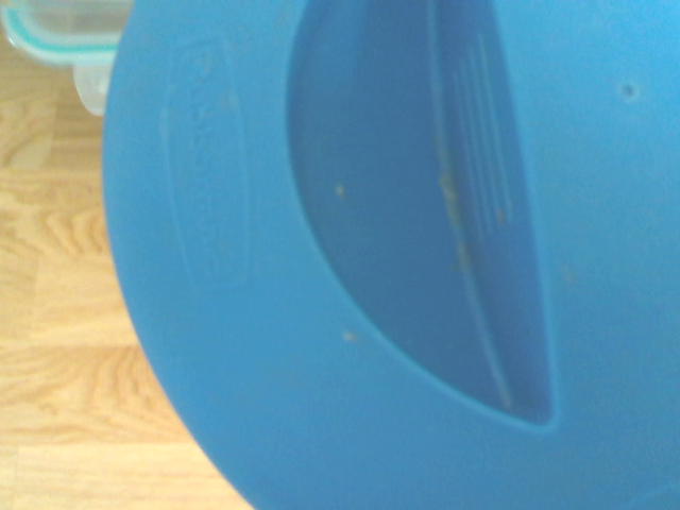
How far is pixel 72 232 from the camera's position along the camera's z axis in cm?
36.1

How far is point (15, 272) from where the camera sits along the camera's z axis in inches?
13.93

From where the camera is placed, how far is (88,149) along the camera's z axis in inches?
14.67

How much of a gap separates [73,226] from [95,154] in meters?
0.04

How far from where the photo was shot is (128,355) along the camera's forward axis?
0.35 m

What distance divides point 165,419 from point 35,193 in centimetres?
14.6

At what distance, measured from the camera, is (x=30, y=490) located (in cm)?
32.8

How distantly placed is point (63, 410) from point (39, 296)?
0.06m

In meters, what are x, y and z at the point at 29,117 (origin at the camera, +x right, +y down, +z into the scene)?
(-0.180, -0.076, 0.375)

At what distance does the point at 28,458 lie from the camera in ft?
1.09

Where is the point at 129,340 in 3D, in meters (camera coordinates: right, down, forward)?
(-0.114, 0.049, 0.348)

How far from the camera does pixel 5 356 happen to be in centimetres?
34.3

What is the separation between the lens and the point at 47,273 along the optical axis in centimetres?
35.5

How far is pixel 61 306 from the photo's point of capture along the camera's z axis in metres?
0.35

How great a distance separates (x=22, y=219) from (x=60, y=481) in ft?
0.47

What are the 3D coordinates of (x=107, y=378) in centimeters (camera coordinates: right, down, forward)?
(-12.3, 6.8, 34.3)

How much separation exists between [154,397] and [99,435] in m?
0.03

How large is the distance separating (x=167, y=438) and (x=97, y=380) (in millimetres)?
48
